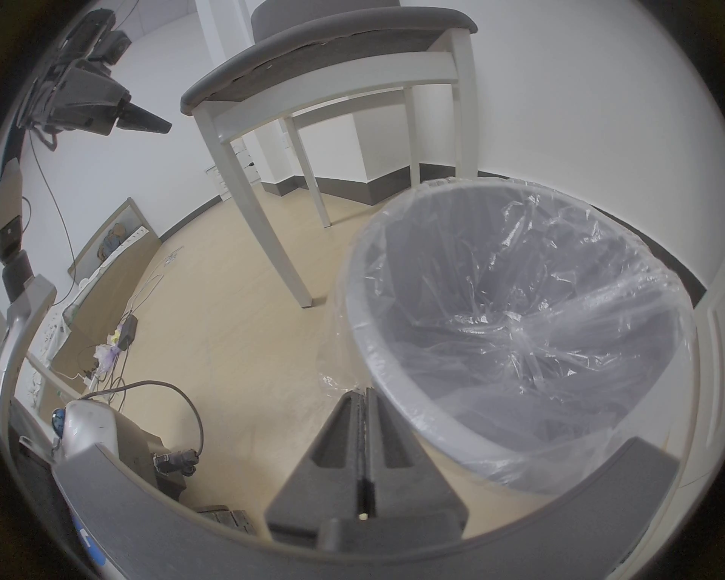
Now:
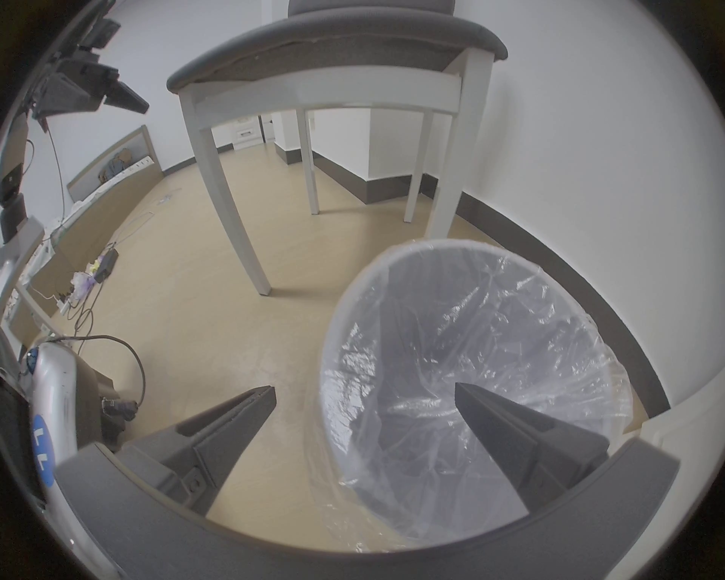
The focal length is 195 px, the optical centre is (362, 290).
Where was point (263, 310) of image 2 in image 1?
[311, 321]
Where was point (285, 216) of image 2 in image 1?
[299, 236]
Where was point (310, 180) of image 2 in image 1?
[316, 194]
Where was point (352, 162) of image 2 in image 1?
[347, 171]
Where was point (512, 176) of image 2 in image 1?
[498, 139]
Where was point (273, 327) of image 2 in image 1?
[328, 333]
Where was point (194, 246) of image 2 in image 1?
[216, 287]
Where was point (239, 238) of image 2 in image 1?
[276, 250]
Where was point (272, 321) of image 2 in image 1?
[325, 328]
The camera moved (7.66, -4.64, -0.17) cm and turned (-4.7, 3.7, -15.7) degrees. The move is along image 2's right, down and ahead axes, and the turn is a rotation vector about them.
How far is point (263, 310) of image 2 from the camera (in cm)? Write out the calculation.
Match in image 1: (311, 321)
Lens distortion: too large to triangulate
Depth ≈ 40.4 cm
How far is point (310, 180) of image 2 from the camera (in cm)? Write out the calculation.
Match in image 1: (316, 194)
Lens distortion: too large to triangulate
Depth ≈ 56.3 cm
